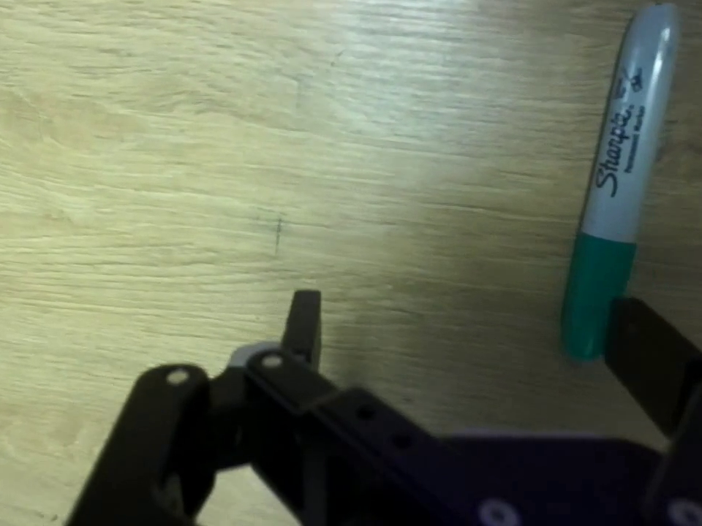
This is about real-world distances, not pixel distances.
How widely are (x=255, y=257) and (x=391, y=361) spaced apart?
0.261ft

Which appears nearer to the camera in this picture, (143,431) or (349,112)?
(143,431)

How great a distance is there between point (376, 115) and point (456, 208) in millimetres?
52

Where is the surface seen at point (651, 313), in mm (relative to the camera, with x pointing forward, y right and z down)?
(142, 80, 13)

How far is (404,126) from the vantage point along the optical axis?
0.224 m

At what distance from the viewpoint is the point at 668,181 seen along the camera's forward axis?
214 millimetres

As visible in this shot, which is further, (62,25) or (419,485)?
(62,25)

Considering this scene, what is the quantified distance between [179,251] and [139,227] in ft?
0.073

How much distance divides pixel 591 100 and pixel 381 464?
0.183 m

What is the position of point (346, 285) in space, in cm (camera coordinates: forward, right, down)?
(24.4, -0.2, 1.0)

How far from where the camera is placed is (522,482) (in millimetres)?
88

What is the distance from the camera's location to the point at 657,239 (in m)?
0.220

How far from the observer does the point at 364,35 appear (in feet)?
0.716

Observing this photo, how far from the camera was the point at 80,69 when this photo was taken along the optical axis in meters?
0.240

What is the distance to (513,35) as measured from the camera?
0.688 feet

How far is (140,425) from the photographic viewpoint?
0.099 m

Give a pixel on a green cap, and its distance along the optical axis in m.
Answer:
[597,277], 0.207 m

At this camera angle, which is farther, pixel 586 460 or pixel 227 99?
pixel 227 99
